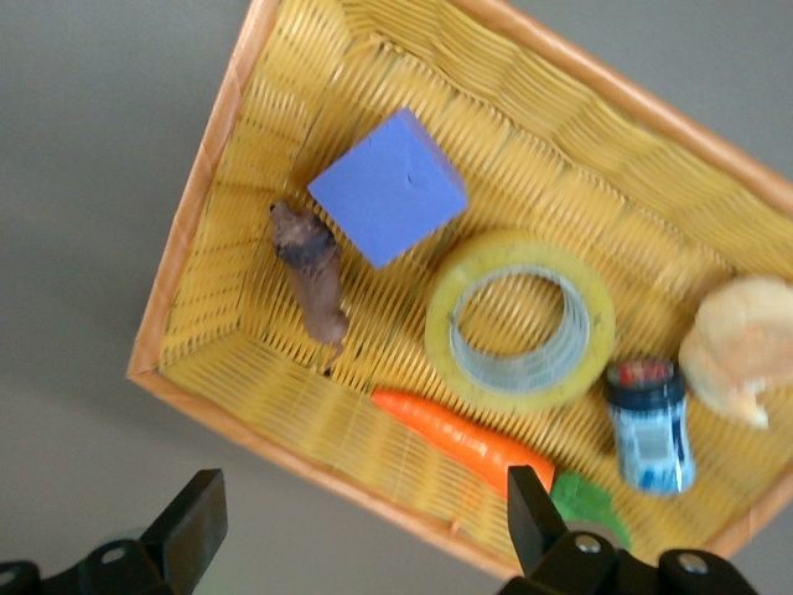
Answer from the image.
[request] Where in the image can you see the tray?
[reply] x=196, y=205
